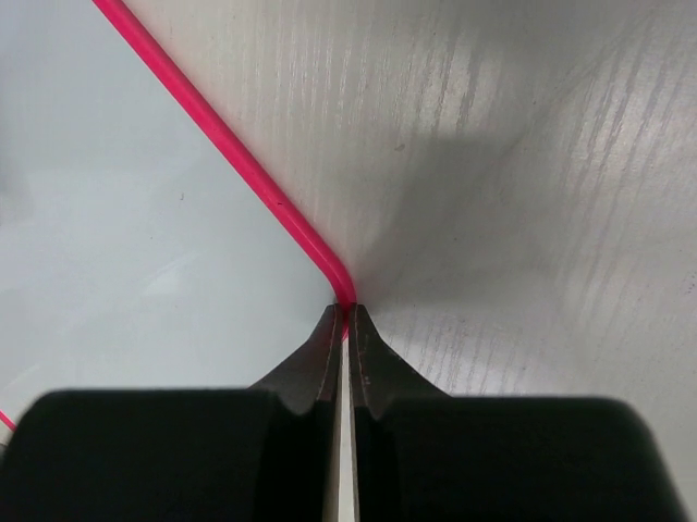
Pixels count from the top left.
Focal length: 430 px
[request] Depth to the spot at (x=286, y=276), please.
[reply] 15.5 cm
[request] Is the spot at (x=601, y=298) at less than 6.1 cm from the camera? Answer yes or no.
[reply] no
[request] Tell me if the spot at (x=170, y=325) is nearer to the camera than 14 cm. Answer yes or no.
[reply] no
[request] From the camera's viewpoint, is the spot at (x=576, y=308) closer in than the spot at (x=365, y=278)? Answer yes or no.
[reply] yes
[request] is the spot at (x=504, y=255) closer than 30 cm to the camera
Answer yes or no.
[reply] yes
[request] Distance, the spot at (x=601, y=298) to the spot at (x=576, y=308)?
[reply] 0.7 cm
